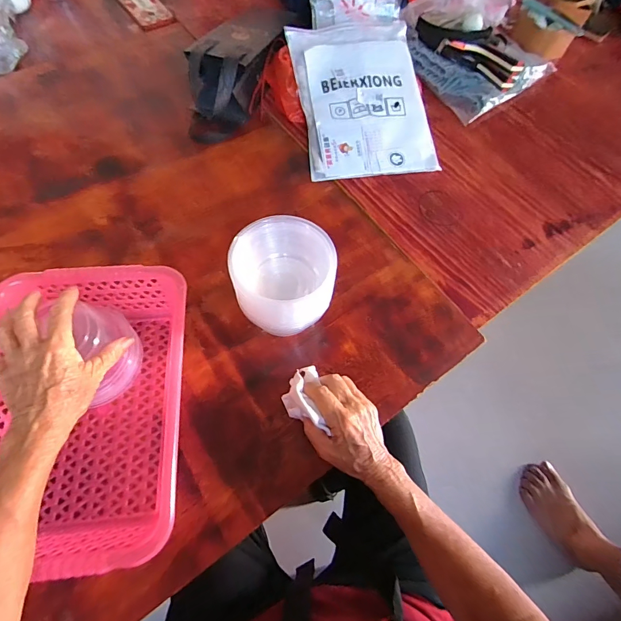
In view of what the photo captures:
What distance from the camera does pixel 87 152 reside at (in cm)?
62.7

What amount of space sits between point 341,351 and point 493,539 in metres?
0.83

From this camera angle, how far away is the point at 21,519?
0.955 feet

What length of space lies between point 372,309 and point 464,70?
0.56 metres

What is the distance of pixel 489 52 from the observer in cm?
69.8

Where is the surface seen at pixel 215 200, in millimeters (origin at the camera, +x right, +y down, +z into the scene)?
(-151, -174, 591)

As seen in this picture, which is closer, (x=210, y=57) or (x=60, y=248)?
(x=60, y=248)

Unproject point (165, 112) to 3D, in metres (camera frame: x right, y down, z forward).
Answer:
(-0.264, -0.360, 0.678)

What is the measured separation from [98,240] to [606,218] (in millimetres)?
825

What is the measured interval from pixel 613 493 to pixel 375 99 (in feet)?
4.23

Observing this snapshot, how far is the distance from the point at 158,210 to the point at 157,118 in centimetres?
21.2

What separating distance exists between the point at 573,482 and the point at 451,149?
1143mm

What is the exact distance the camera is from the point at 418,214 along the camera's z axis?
0.61 metres

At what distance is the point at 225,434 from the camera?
1.445 feet

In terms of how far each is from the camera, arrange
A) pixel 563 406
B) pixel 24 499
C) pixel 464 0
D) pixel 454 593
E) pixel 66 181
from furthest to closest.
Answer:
1. pixel 563 406
2. pixel 464 0
3. pixel 66 181
4. pixel 454 593
5. pixel 24 499

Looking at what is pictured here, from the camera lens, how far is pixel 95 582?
1.224ft

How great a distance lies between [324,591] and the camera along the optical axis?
43.6 centimetres

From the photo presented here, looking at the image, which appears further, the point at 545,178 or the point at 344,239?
the point at 545,178

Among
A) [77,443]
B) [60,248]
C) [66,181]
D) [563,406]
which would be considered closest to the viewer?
[77,443]

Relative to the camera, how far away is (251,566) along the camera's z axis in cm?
48.1

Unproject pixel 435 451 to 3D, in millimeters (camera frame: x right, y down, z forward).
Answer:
(357, 401, 1061)

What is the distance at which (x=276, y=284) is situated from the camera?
463 millimetres

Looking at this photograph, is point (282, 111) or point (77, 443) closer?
point (77, 443)
